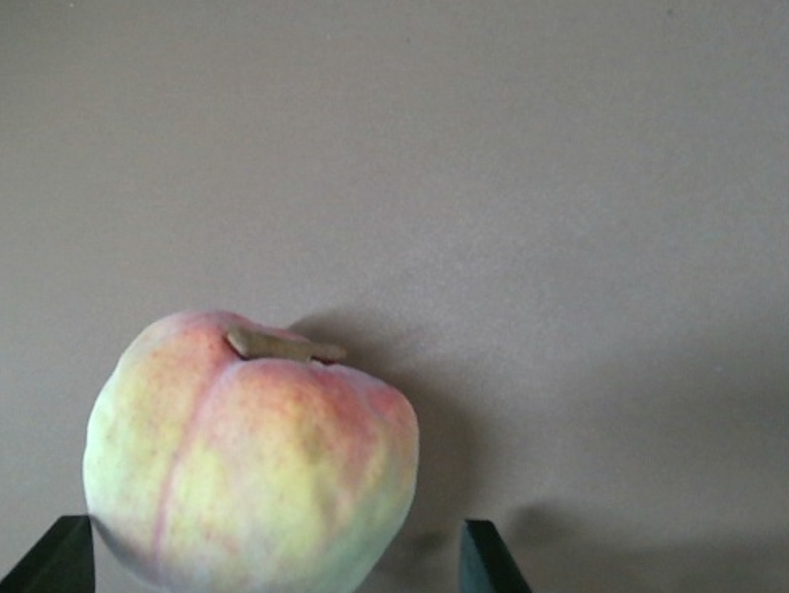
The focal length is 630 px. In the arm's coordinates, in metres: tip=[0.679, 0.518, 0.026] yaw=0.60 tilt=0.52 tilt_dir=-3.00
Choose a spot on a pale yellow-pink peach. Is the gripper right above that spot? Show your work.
Pale yellow-pink peach: at (253, 466)
Going straight down, the gripper lands at: (283, 532)
Offset right in the picture ~ 0.016 m, after correcting for the viewing angle (in raw pixels, the point is left of the landing spot)
Offset up in the picture ~ 0.024 m
Picture right, in the arm's axes = (cos(yaw), sin(yaw)) = (cos(0.60), sin(0.60)) = (0.825, 0.565)
Picture up, in the arm's axes = (-sin(yaw), cos(yaw)) = (-0.565, 0.825)
Move = offset right * picture right + offset up * picture up = 0.016 * (0.825, 0.565) + 0.024 * (-0.565, 0.825) = (0.000, 0.029) m
Target = tip + move = (0.679, 0.518) + (0.000, 0.029) = (0.679, 0.547) m
Distance to move = sqrt(0.000**2 + 0.029**2) = 0.029 m
Lined up (within 0.02 m)? 0.029 >= 0.02, so no
